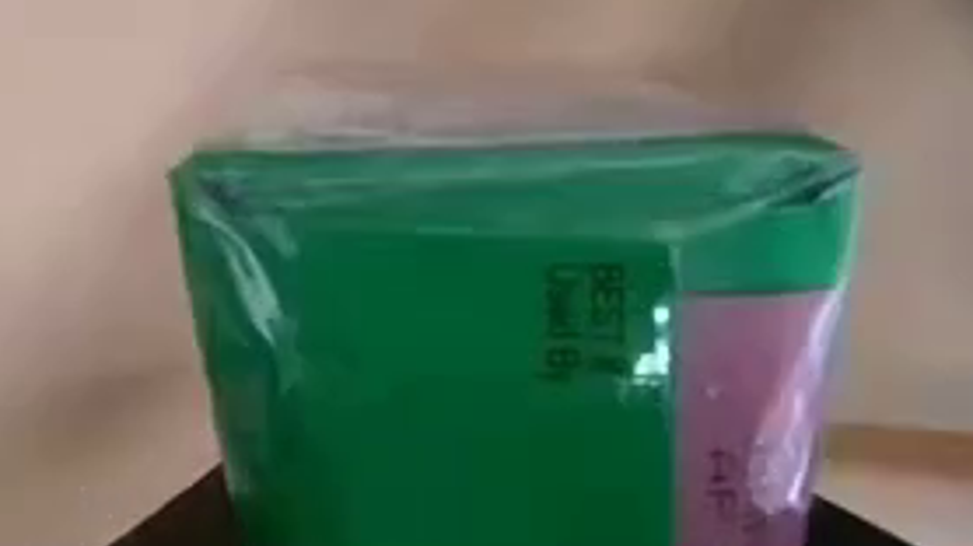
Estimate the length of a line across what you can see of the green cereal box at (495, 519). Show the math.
Real size ≈ 3.8 cm
Edge pixels: (239, 519), (806, 519)
Apparent size = 806 - 239 = 567 px
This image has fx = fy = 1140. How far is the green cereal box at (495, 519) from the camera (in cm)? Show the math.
Depth = focal length × real size / apparent size = 1140 × 3.8 / 567 = 7.6 cm
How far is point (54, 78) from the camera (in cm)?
34.6
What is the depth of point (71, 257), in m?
0.34
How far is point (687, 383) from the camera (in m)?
0.07
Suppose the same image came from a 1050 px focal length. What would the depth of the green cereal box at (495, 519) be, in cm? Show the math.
Depth = focal length × real size / apparent size = 1050 × 3.8 / 567 = 7.0 cm
